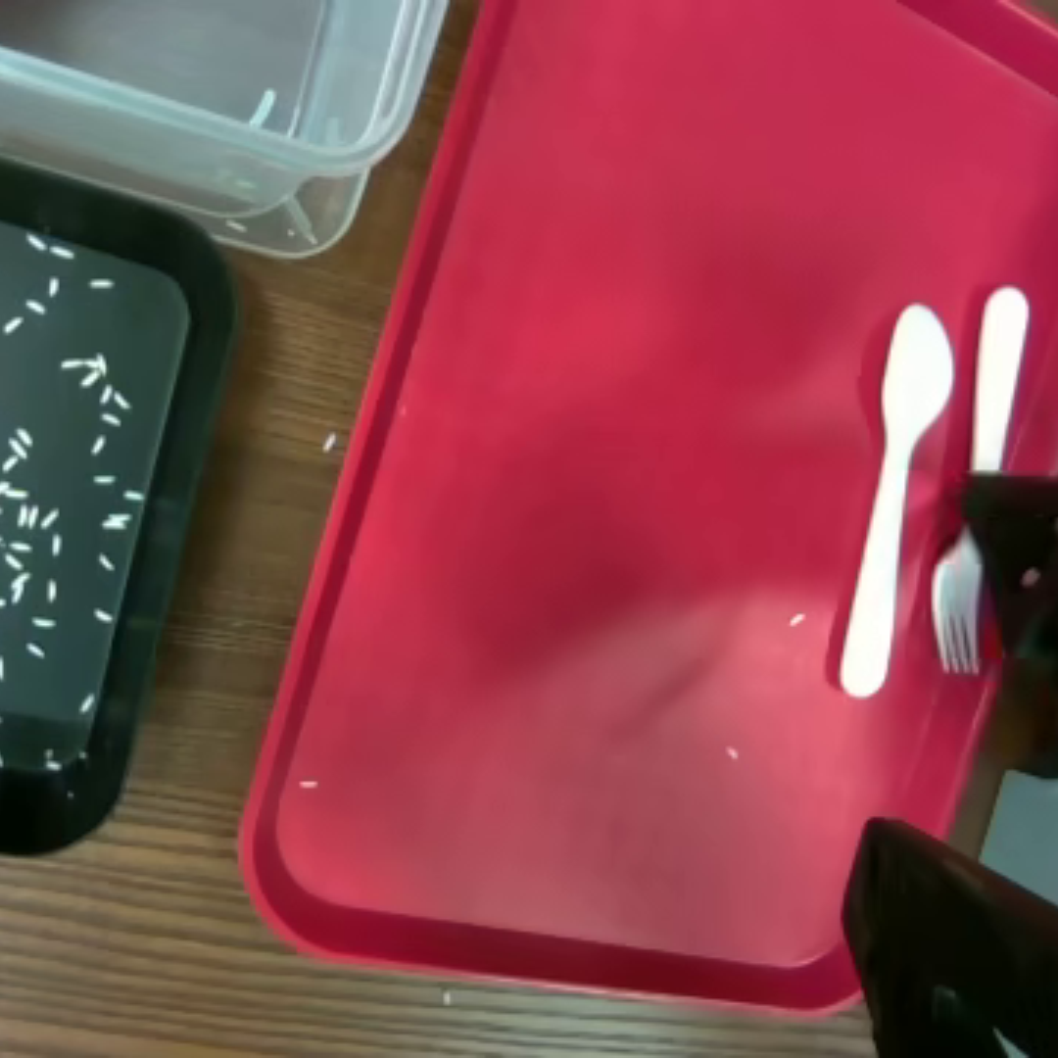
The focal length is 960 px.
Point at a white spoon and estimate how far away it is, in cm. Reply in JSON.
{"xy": [915, 386], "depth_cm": 37.5}
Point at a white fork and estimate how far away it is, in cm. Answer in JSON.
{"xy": [1009, 310], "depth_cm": 38.5}
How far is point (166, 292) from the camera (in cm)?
29.6
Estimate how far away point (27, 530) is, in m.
0.293
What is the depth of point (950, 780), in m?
0.406
